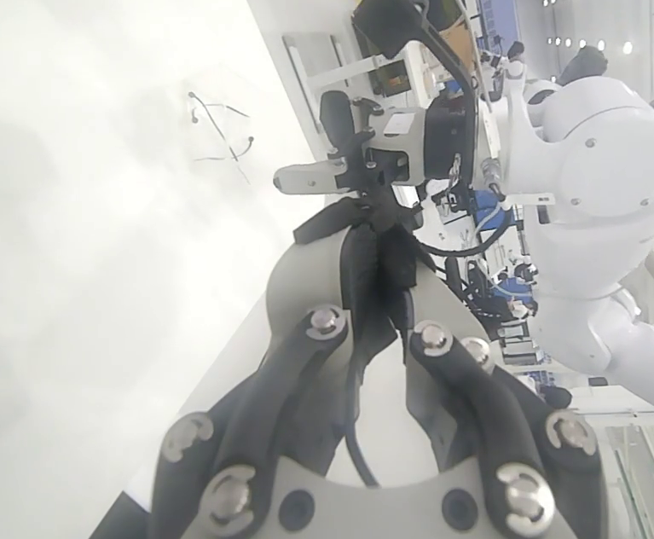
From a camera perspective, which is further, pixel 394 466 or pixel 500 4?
pixel 500 4

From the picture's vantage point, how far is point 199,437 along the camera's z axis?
0.267 feet

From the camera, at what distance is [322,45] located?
222.0 centimetres

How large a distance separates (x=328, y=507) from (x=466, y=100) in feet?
0.81

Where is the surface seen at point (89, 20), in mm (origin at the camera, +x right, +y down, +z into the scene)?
(-166, -181, 292)

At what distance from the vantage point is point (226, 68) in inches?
16.44

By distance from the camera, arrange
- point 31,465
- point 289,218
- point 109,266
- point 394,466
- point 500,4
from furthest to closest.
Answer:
point 500,4 → point 394,466 → point 289,218 → point 109,266 → point 31,465

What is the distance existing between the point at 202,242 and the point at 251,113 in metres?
0.18

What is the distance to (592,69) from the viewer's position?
1814 millimetres

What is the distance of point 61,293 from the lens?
0.26 meters

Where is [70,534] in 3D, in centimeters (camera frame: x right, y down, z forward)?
(-13.3, 14.0, 24.5)

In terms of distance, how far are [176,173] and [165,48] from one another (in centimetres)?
11.6

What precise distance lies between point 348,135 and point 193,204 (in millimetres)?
150

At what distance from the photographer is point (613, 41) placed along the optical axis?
213.81 inches

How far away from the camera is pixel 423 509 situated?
0.206 ft

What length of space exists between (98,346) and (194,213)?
0.427 feet

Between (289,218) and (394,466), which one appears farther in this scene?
(394,466)

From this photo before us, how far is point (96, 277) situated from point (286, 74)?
5.912 feet

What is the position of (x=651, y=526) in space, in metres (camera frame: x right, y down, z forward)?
(4.565, 3.580, 4.926)

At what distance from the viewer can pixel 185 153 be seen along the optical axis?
352 mm

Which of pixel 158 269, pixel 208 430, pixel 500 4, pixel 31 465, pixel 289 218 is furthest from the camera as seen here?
pixel 500 4

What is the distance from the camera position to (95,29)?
0.29m

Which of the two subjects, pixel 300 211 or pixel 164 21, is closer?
pixel 164 21
